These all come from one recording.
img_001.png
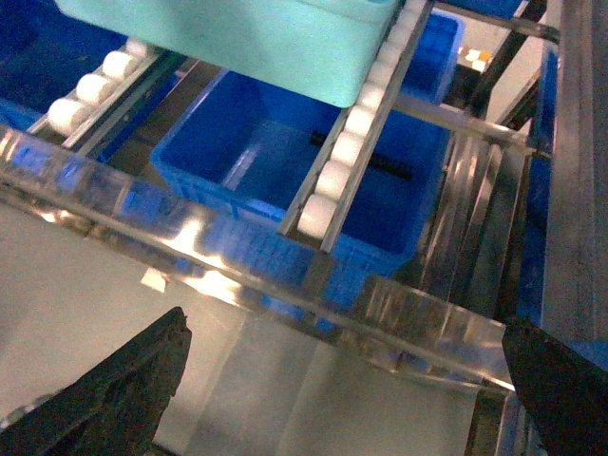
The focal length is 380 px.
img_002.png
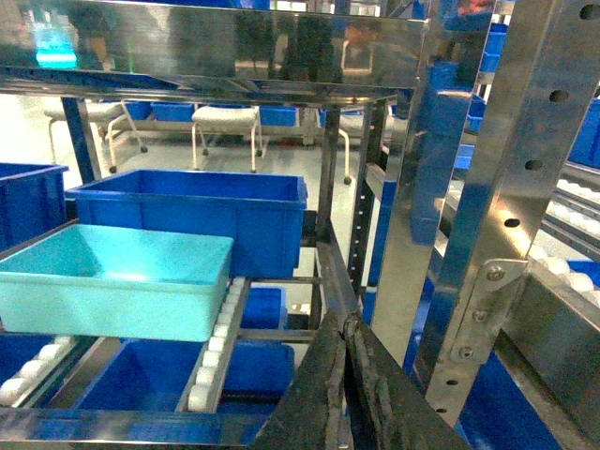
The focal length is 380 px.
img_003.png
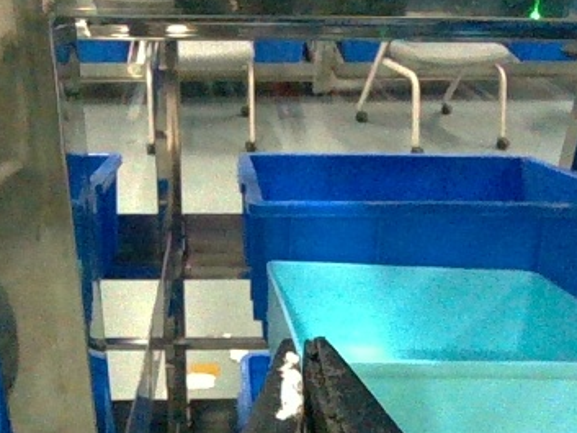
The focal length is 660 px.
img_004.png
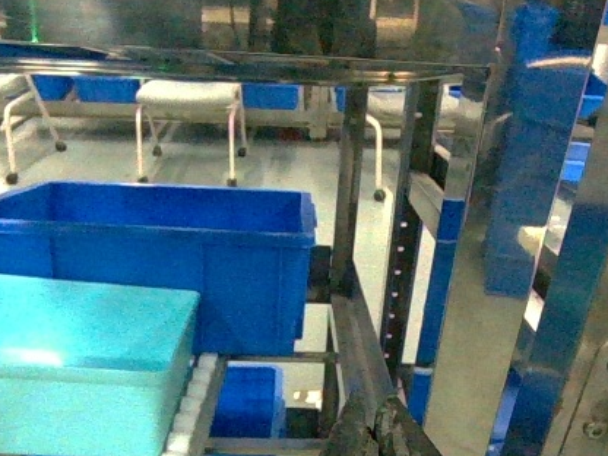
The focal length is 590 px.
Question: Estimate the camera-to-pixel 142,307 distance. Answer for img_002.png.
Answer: about 54.8 centimetres

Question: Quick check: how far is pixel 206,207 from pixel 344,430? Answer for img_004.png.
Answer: about 101.9 centimetres

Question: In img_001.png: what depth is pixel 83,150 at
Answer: about 31.2 centimetres

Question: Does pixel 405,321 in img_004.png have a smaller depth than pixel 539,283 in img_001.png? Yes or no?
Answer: no

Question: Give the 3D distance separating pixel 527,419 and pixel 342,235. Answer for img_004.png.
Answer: about 66.0 centimetres

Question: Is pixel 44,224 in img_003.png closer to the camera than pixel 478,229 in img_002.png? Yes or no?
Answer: yes

